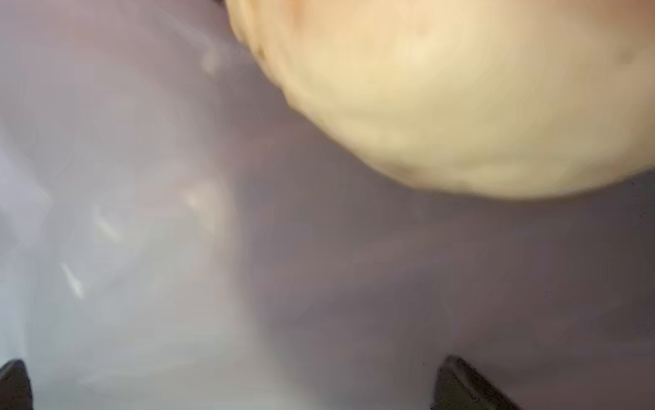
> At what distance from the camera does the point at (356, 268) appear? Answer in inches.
5.0 inches, roughly.
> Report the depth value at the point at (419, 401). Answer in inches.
Around 5.1 inches.
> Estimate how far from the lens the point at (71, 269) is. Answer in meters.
Roughly 0.153 meters.
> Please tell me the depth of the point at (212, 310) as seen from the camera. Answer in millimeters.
140 millimeters, roughly.
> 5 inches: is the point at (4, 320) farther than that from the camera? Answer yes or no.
Yes
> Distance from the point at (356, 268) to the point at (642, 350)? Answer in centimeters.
6.2 centimeters
